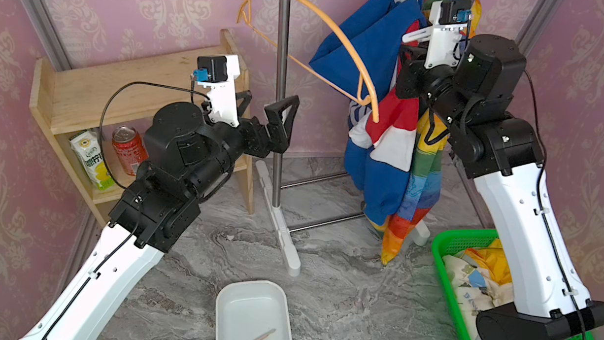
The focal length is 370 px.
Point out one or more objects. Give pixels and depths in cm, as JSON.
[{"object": "white plastic tray", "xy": [255, 337], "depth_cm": 85.2}]
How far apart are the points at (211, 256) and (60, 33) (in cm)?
69.6
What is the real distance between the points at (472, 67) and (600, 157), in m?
0.533
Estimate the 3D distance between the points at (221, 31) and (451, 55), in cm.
48.6
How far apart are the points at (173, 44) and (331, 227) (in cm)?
65.8
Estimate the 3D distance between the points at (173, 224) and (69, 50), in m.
0.802
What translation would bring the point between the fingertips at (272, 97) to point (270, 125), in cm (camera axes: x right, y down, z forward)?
-0.4, 5.7, -7.8
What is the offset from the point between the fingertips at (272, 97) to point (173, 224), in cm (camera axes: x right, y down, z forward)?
-12.0, 18.5, -13.8
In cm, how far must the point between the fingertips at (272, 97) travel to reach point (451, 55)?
26.6
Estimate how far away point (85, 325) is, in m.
0.401
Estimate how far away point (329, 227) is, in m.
1.044
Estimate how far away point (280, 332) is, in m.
0.862
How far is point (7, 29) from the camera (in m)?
0.792
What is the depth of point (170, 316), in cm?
89.1
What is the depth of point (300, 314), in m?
0.891
